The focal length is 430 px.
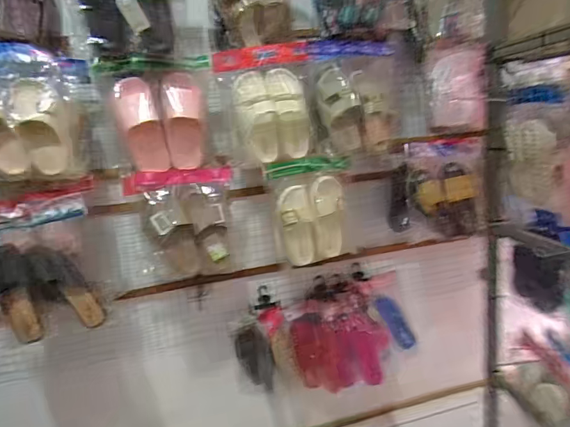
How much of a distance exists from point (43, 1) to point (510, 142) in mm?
1241

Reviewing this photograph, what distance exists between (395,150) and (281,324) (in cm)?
71.0

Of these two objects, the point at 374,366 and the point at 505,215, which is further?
the point at 374,366

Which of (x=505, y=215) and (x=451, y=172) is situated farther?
(x=451, y=172)

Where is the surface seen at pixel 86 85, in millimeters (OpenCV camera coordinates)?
(-558, -360, 1207)

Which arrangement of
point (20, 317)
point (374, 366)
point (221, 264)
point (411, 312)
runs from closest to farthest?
1. point (20, 317)
2. point (221, 264)
3. point (374, 366)
4. point (411, 312)

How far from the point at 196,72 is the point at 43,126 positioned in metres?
0.41

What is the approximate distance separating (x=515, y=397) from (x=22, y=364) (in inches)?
55.20

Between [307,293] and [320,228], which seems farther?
[307,293]

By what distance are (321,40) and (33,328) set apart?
110.9 centimetres

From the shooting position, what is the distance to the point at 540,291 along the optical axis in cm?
97.7

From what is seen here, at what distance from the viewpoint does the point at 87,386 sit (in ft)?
4.63

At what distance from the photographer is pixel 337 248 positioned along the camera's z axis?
1280 millimetres

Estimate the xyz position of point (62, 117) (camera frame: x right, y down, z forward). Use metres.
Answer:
(-0.536, -0.232, 1.036)

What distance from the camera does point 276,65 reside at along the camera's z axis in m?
1.21

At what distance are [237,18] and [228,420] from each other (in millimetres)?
1299

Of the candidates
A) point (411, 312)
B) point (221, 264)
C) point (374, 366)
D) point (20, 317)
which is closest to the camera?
point (20, 317)

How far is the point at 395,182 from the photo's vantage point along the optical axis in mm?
1441

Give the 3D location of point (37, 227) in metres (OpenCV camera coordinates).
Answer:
(-0.616, 0.036, 1.071)

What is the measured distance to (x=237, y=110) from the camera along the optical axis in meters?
1.20

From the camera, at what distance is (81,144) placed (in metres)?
1.09

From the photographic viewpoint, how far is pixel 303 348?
59.38 inches

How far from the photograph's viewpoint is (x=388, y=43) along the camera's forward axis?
134.6 cm
